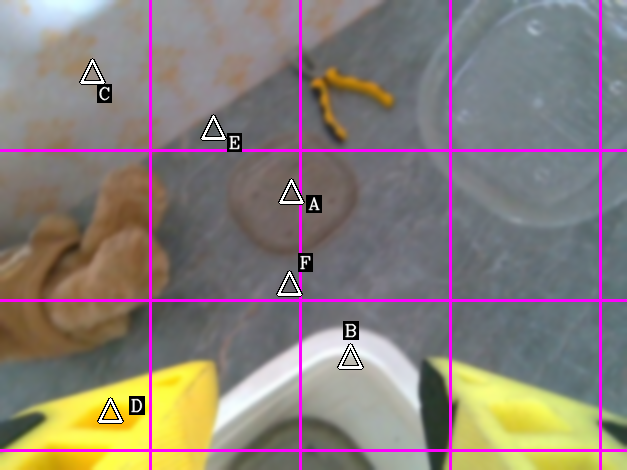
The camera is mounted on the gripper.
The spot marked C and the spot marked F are 29.5 centimeters apart.
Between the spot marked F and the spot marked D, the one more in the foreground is the spot marked D.
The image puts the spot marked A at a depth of 46.0 centimeters.
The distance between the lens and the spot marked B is 22.4 centimeters.
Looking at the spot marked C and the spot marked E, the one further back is the spot marked E.
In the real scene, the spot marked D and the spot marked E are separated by 47.5 centimeters, point to point.
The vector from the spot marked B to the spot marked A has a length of 26.9 centimeters.
